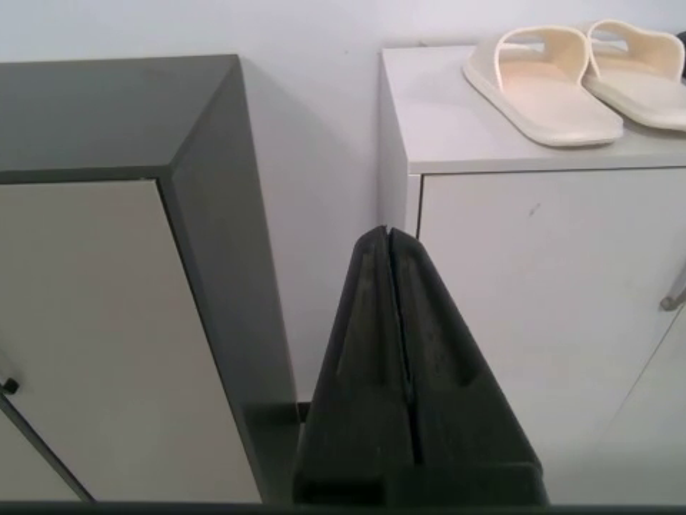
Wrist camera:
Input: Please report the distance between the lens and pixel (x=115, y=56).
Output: 0.491 metres
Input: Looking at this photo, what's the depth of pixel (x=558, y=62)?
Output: 0.376 metres
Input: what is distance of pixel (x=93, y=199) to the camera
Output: 0.314 metres
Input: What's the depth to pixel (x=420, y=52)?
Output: 0.482 metres
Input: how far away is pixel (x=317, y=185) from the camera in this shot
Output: 0.595 metres
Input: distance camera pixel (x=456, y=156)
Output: 0.300 metres
